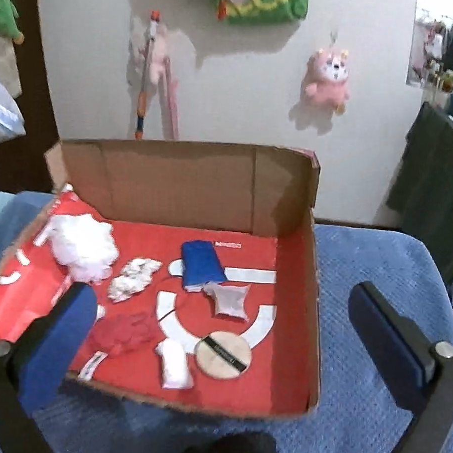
If every pixel's y is replaced by the image height minus y, which side of the cream scrunchie does the blue sponge land on, right or left? -> Right.
If this photo were rotated 180 degrees, which side of the blue sponge would the cream scrunchie be on: right or left? -> Right.
In a top-to-bottom list of what's in the photo, would the cream scrunchie be placed after the round powder puff? -> No.
